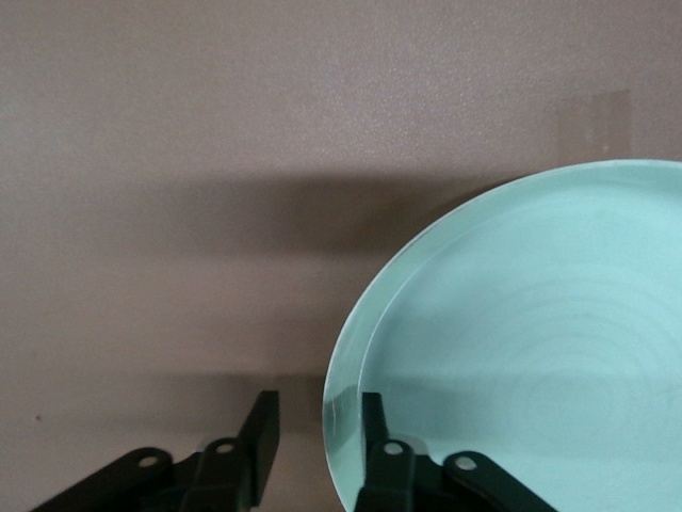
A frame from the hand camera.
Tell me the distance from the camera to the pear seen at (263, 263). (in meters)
No pear visible.
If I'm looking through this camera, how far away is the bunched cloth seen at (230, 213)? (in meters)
Not in the image.
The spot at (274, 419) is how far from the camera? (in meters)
About 0.160 meters.
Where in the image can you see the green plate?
(533, 353)
